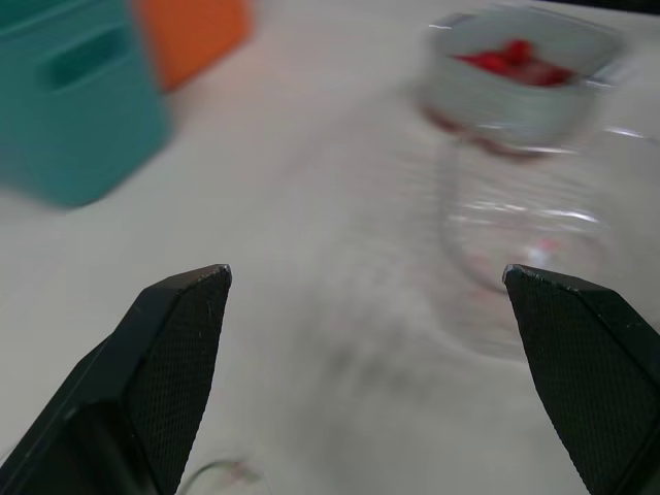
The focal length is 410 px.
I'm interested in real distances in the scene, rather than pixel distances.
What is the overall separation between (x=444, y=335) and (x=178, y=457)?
0.721ft

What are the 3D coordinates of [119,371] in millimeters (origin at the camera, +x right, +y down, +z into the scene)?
(-30, 17, 57)

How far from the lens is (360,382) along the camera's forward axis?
0.807ft

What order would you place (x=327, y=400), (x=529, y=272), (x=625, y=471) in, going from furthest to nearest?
(x=327, y=400), (x=529, y=272), (x=625, y=471)

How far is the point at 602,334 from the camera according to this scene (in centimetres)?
6.7

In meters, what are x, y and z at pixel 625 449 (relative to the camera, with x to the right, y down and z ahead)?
(0.045, 0.031, 0.063)

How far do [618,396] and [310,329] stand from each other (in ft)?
0.711

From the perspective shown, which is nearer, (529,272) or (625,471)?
(625,471)

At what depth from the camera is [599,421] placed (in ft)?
0.222

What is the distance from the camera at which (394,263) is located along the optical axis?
0.303m

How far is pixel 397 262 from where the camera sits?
30.4 centimetres

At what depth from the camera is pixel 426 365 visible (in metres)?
0.251

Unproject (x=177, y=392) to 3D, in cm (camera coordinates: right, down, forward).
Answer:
(-2.6, 2.4, 6.8)

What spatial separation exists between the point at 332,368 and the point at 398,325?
0.174 ft

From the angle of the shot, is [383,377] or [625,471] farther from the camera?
[383,377]

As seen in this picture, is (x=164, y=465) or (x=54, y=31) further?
(x=54, y=31)

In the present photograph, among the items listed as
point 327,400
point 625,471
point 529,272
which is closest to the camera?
point 625,471

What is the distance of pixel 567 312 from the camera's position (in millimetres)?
77

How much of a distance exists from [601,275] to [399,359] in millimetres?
164

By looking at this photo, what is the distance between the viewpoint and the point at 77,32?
0.957 feet

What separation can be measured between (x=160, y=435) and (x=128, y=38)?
364 millimetres

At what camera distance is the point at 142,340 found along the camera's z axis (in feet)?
0.203
